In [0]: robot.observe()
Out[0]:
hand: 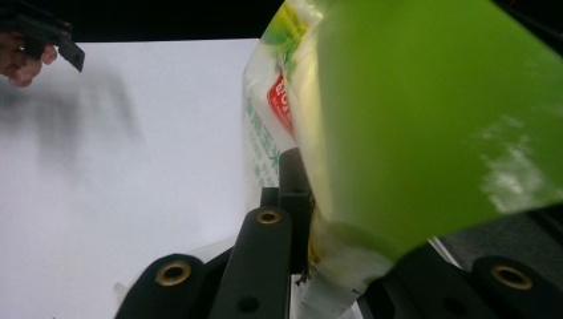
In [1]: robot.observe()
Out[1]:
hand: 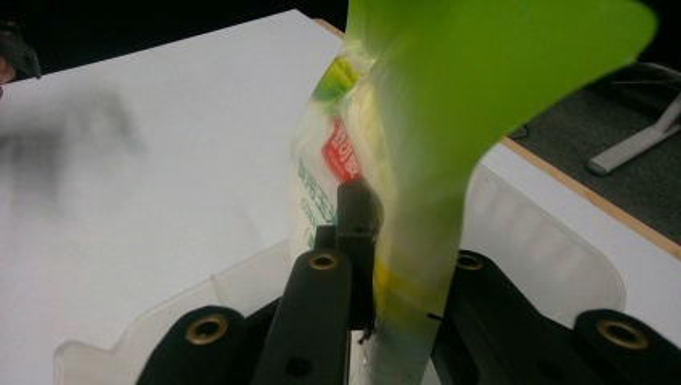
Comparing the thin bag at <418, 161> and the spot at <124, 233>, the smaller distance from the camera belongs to the thin bag at <418, 161>.
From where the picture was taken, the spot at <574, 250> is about 176mm away.
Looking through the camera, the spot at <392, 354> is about 79mm away.
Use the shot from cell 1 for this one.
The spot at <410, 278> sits 68mm from the camera.
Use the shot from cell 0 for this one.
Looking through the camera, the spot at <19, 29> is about 331mm away.
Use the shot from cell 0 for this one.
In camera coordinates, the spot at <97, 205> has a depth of 358mm.
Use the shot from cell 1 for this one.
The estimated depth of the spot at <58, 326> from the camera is 252mm.
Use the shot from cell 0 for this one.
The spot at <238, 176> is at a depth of 435mm.
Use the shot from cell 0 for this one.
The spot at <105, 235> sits 336mm from the camera.
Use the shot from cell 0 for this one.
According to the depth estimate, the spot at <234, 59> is 639mm from the camera.
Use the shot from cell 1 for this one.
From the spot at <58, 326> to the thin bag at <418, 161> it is 307mm.
